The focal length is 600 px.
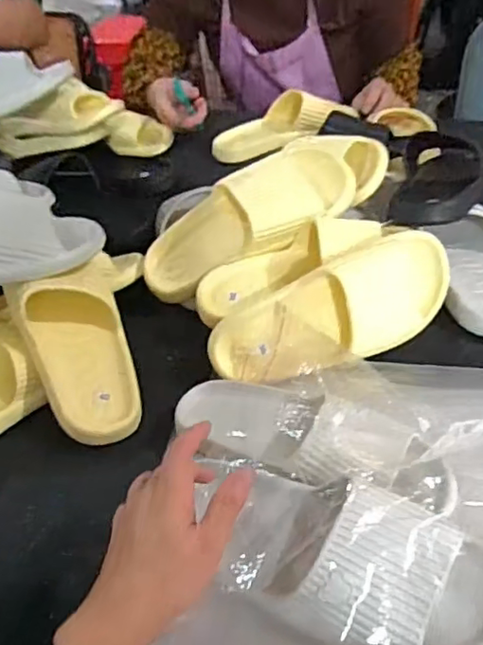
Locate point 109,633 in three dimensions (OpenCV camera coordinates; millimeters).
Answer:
(-76, 179, 315)

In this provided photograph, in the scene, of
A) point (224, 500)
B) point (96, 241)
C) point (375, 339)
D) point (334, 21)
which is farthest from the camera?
point (334, 21)

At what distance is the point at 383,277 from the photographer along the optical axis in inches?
22.92

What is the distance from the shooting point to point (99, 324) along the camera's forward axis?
0.641 meters

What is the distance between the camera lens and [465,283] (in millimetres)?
681

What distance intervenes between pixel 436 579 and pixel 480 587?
0.044 m

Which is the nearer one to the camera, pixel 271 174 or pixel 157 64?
pixel 271 174

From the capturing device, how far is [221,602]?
408 mm

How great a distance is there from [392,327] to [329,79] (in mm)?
789

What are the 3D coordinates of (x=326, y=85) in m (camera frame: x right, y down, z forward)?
(0.167, -0.431, 1.246)

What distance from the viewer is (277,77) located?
121.3 centimetres

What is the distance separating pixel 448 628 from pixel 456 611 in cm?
1.3

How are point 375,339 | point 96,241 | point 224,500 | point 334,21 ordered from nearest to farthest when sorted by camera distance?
point 224,500
point 375,339
point 96,241
point 334,21

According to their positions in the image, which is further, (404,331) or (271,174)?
(271,174)

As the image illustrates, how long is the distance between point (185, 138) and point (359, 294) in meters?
0.629

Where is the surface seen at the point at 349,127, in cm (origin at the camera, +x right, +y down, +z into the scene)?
(15.1, -25.2, 87.6)

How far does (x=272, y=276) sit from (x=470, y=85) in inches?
45.61

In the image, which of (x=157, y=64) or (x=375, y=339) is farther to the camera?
(x=157, y=64)

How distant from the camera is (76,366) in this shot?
61.9 centimetres

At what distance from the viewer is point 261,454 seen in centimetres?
50.9

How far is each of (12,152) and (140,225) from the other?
0.243 metres

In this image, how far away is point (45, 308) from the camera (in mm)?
622

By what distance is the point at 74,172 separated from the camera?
0.929m
